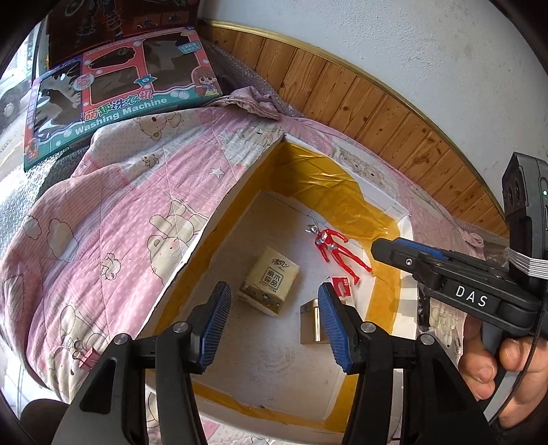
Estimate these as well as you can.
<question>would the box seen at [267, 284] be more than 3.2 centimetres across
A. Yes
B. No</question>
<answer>A</answer>
